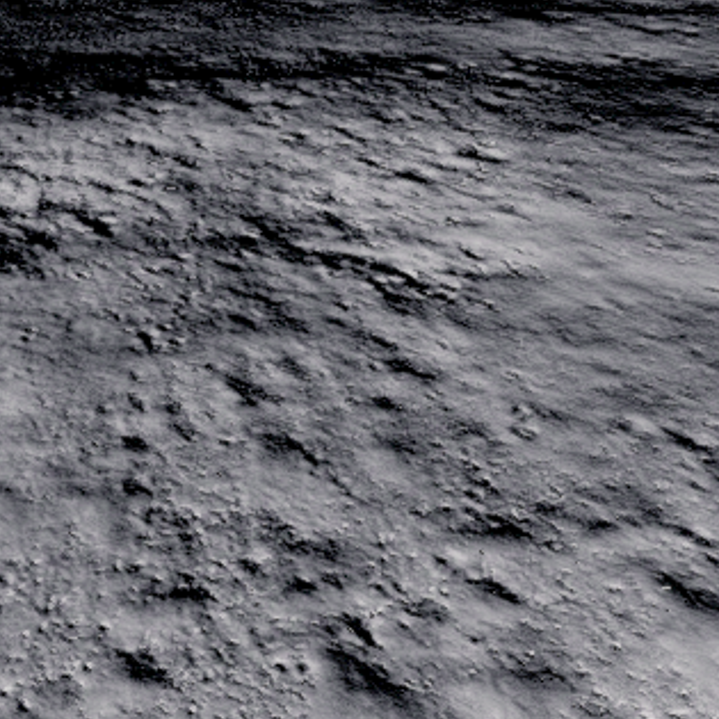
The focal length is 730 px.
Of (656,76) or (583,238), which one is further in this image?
(656,76)

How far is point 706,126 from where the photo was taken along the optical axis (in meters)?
26.7

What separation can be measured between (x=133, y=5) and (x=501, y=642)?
48.9 m

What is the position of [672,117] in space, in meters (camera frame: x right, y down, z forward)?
(11.71, -9.18, 27.60)

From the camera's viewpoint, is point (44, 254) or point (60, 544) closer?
point (60, 544)

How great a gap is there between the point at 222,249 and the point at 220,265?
95 cm

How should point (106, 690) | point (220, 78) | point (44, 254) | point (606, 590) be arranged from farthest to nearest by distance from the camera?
point (220, 78) → point (44, 254) → point (606, 590) → point (106, 690)

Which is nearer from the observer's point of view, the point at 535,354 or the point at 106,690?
the point at 106,690

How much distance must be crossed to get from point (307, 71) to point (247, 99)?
5000 mm

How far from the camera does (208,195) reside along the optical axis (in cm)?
2136

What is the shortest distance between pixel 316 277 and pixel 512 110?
16.1 metres

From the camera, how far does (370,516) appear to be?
33.2 ft

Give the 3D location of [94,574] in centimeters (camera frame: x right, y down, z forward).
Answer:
(-334, 267, 918)

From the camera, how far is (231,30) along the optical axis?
41.1 meters

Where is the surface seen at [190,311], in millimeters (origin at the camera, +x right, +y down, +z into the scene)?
(-3597, -1049, 15268)

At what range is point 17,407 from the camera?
12.4 metres

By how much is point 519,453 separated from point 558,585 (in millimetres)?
2554

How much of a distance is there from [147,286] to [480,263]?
305 inches

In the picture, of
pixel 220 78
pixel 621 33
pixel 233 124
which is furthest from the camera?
pixel 621 33

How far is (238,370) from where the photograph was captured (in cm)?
1331

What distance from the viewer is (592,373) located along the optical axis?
43.7 ft

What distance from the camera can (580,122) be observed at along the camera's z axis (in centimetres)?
2739

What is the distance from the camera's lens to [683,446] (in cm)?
1158
